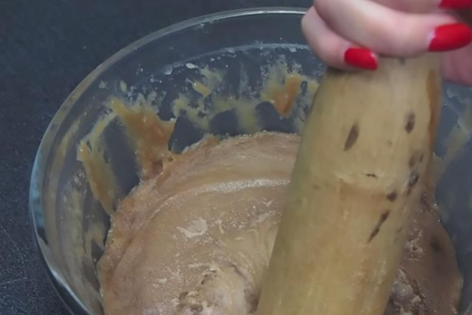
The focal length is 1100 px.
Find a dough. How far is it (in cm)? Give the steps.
Position in the image: (227, 258)
Opposite edges: (107, 242), (458, 300)
Size in pixels = √((458 − 107)² + (300 − 242)²) = 356 px
Physical size ≈ 16.5 cm
Depth = focal length × physical size ÷ size in pixels = 1100 × 16.5 ÷ 356 = 51.0 cm
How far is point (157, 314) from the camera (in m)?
0.489
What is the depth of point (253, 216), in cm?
53.5
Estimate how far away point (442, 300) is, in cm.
50.5
